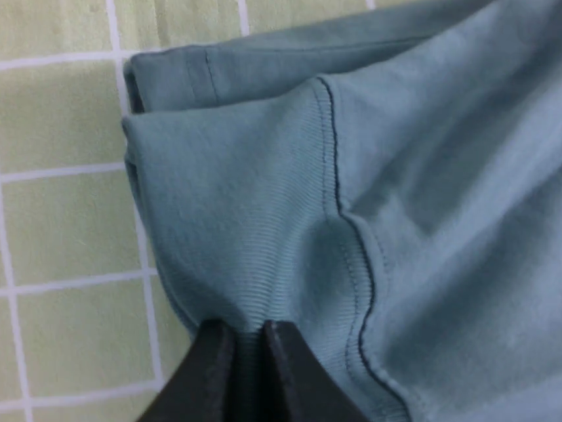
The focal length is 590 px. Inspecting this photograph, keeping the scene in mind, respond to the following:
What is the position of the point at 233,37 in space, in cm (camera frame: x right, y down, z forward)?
(-1.8, -6.4, 21.6)

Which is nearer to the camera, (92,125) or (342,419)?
(342,419)

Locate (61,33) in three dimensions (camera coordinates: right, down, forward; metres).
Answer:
(-0.079, -0.064, 0.209)

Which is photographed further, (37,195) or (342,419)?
(37,195)

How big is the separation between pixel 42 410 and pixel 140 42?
0.444ft

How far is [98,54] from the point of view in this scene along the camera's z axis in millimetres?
210

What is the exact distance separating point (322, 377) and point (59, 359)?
143 millimetres

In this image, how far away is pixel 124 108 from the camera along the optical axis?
21.0 centimetres

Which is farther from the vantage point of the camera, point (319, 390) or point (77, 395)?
point (77, 395)

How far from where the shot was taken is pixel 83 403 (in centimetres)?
20.4

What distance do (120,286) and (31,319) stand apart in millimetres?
33

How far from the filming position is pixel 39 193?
0.675 ft

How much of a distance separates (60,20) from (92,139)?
4.4 cm

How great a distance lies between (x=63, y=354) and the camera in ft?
0.670

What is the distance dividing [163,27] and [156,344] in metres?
0.114

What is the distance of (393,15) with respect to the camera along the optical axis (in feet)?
0.577

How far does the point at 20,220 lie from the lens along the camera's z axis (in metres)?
0.205

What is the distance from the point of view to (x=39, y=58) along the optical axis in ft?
0.681

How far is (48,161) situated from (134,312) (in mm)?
62

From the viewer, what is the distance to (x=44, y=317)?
0.204 meters

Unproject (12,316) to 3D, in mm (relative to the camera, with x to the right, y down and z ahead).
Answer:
(-94, 37, 203)
